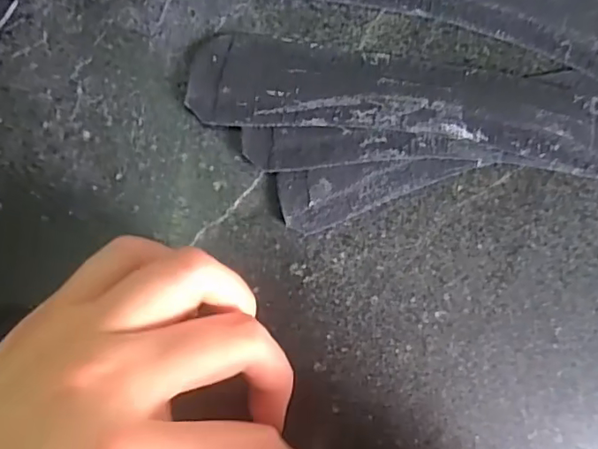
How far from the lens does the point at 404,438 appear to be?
0.209m

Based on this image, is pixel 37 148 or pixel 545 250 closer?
pixel 37 148

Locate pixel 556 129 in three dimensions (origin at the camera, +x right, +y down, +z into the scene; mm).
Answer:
(112, -40, 226)

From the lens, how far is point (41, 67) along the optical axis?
0.676ft

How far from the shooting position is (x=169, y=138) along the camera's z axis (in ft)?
0.689

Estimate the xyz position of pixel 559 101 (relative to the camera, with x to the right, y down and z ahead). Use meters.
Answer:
(0.114, -0.053, 0.229)

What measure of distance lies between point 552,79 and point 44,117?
0.210 m

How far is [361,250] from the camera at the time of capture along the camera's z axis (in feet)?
0.709

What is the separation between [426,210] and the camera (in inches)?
8.73

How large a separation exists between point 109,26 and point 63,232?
0.264 feet

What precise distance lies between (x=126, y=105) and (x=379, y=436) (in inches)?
6.43

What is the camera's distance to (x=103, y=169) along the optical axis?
8.08 inches

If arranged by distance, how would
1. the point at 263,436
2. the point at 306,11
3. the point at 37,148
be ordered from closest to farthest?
the point at 263,436 → the point at 37,148 → the point at 306,11

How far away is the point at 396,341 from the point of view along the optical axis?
213mm

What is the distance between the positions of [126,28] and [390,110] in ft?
0.352

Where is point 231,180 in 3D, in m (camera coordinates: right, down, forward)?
(-0.026, -0.017, 0.212)

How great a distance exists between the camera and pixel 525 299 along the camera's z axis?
0.732 feet

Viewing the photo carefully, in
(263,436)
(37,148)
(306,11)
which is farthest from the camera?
(306,11)

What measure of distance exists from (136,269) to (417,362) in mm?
119

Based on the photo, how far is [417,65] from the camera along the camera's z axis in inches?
8.88

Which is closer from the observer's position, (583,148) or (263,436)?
(263,436)

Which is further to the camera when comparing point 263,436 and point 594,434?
point 594,434
